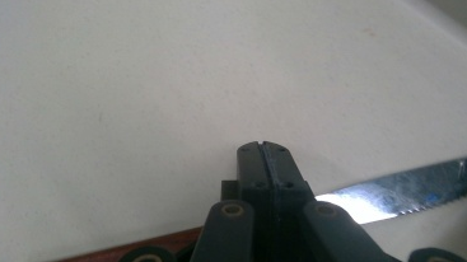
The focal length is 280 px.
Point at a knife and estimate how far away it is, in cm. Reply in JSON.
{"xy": [409, 191], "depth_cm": 10.6}
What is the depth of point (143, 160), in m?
0.121
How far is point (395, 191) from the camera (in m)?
0.106
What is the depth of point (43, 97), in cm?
13.4
